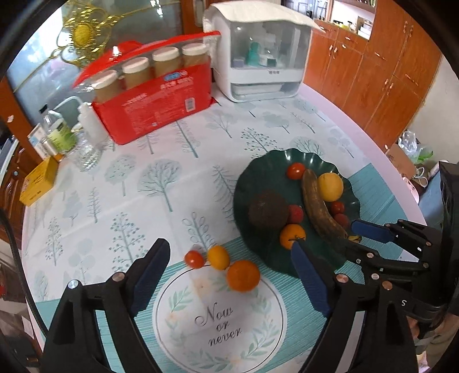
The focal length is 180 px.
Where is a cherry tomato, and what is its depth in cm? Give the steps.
Pixel: (295, 171)
Edge pixels: (291, 179), (299, 162)
Span in the image = √((299 - 291)² + (179 - 162)²) = 19 px
Physical span ≈ 3.4 cm
Distance = focal length · physical span / span in the image = 180 · 3.4 / 19 = 32.2 cm
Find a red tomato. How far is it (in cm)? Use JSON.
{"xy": [337, 207], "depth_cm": 26.9}
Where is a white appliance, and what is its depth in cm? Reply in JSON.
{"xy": [260, 54], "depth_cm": 34.3}
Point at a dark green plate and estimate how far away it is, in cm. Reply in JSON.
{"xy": [265, 172], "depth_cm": 31.6}
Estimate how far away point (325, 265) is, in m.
0.080
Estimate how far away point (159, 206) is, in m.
0.300
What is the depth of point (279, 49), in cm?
33.5
